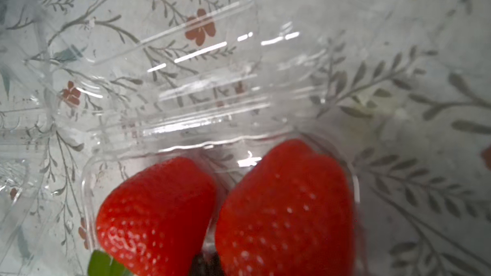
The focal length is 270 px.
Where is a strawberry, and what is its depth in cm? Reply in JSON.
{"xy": [155, 211], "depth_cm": 9.2}
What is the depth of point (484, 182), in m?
0.07
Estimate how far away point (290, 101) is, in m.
0.10
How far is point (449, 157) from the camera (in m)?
0.08
